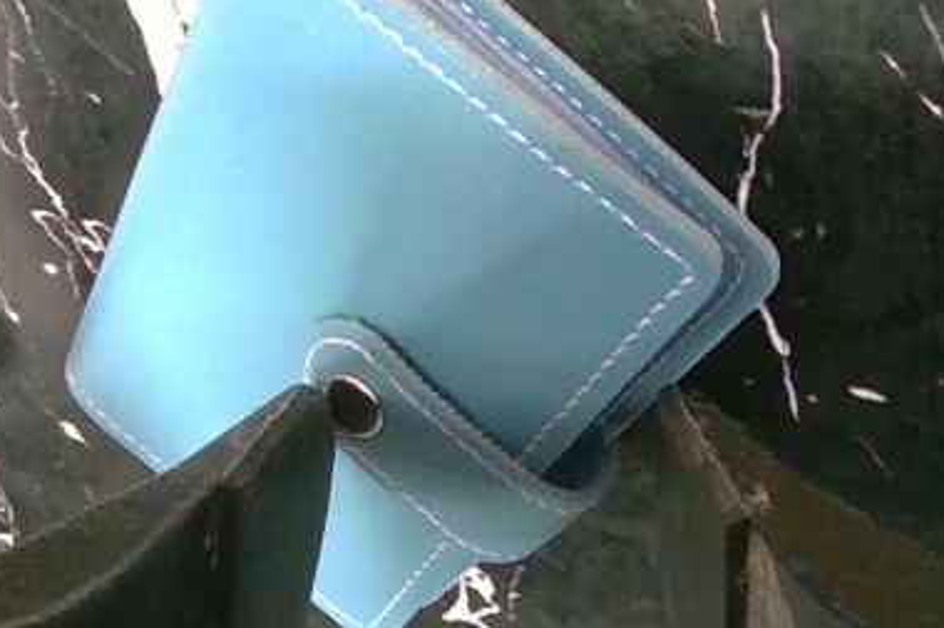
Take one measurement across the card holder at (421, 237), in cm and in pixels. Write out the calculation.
Actual size ≈ 7.6 cm
Edge pixels: (165, 99), (610, 470)
Size in the image = √((610 − 165)² + (470 − 99)²) = 579 px
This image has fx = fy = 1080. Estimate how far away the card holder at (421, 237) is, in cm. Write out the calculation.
Distance from the camera = focal length × actual size ÷ size in the image = 1080 × 7.6 ÷ 579 = 14.2 cm
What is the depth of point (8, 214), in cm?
20.1
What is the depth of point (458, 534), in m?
0.153
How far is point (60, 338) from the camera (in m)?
0.213
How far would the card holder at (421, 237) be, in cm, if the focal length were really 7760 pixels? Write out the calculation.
Distance from the camera = focal length × actual size ÷ size in the image = 7760 × 7.6 ÷ 579 = 101.9 cm
